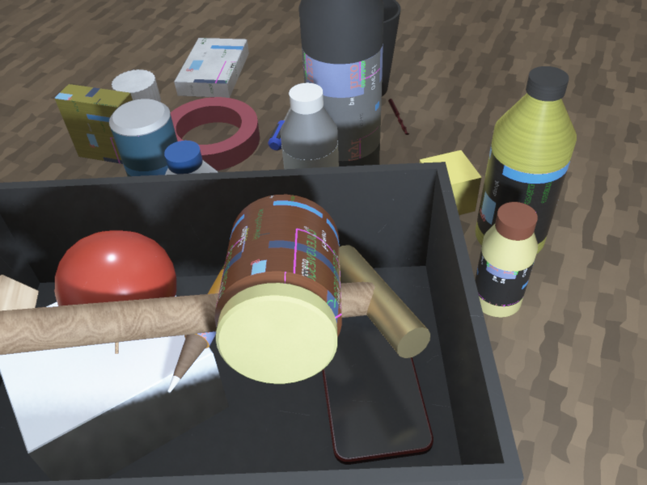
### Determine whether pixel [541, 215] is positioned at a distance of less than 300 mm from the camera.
no

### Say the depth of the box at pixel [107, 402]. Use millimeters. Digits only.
411

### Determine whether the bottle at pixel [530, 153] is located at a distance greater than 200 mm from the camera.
yes

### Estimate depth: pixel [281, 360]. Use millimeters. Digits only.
376

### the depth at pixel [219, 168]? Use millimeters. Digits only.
695

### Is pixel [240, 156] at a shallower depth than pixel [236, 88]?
yes

